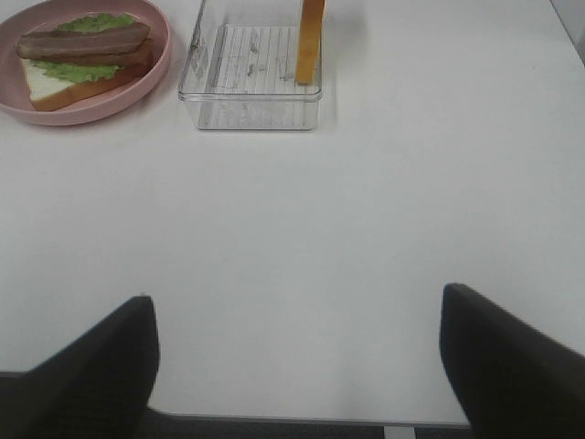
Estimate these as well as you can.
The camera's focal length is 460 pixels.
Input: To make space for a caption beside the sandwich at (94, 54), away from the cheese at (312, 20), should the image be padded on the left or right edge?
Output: left
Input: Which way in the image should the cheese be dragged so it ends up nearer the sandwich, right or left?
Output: left
